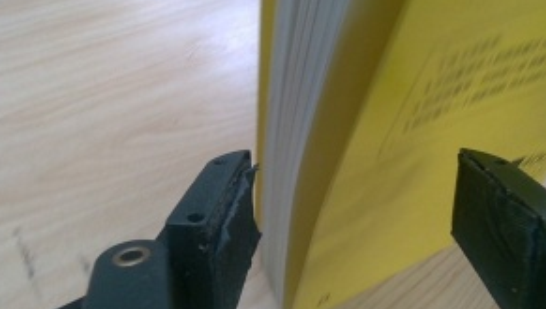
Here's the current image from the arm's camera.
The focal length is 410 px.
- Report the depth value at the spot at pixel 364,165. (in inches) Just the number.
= 4.7
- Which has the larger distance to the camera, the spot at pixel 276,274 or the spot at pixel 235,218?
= spot at pixel 276,274
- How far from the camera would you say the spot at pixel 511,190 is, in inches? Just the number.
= 3.0
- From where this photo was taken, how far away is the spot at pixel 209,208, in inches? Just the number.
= 3.0
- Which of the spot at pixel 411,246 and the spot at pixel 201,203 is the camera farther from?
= spot at pixel 411,246
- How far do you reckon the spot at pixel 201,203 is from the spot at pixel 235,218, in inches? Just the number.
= 0.4
